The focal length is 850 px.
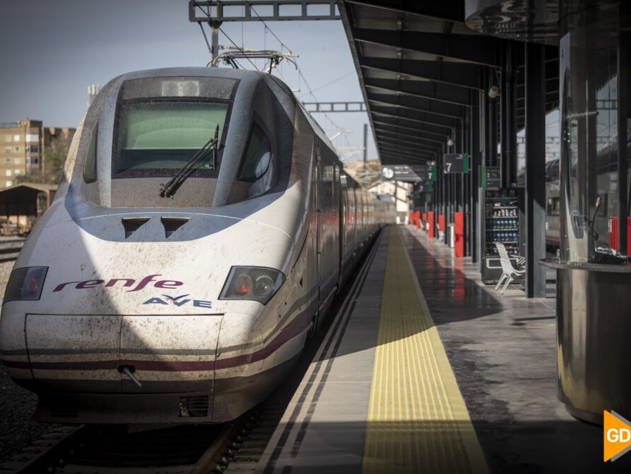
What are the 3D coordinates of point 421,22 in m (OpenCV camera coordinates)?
(2.33, -4.74, 18.81)

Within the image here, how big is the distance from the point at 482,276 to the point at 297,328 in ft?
37.7

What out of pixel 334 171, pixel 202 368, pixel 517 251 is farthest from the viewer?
pixel 517 251

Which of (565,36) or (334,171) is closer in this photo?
(565,36)

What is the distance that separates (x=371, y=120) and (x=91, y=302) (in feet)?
102

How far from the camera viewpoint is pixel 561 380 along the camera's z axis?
21.3ft

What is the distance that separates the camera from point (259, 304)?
6338 millimetres

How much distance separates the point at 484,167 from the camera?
19.7 meters

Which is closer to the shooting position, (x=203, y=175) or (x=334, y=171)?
(x=203, y=175)

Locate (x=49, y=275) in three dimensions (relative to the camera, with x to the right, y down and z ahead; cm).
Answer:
(-203, 29, 648)

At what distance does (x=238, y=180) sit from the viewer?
7587 mm

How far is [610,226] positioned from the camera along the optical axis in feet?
20.1

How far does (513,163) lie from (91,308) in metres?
15.5

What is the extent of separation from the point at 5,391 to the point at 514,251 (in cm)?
1309

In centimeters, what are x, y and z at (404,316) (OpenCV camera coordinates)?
(134, 119, 1279)

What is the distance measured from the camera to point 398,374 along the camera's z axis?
8.09 m

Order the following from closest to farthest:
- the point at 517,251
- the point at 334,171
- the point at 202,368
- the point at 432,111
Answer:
the point at 202,368 → the point at 334,171 → the point at 517,251 → the point at 432,111

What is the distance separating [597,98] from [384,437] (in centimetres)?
290

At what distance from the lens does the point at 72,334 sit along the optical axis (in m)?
6.06

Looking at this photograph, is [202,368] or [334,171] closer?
[202,368]

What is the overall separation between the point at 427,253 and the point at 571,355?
25.3m

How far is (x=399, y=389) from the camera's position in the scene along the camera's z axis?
737 centimetres

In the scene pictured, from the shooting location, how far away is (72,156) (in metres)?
8.06
